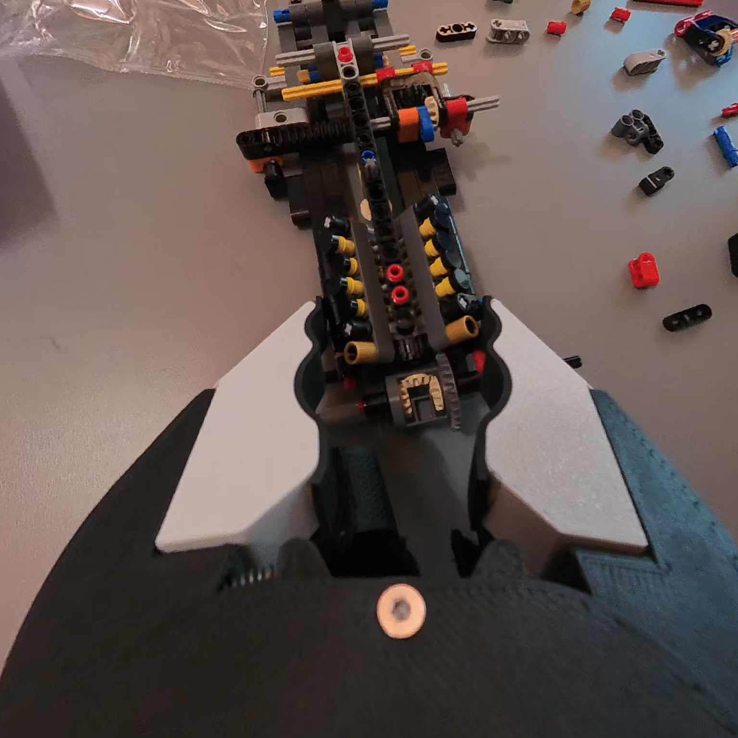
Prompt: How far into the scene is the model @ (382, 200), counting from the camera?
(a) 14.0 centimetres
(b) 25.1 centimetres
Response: (a)

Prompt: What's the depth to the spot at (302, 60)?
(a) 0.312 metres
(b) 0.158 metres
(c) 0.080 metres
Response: (b)

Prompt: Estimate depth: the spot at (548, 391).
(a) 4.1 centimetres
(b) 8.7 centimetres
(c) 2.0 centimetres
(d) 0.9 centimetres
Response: (b)

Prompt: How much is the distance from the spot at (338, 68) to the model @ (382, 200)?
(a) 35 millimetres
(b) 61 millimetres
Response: (b)

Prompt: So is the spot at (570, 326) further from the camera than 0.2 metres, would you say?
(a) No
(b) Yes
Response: (a)

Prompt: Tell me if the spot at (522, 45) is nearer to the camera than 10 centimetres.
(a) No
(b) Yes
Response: (a)

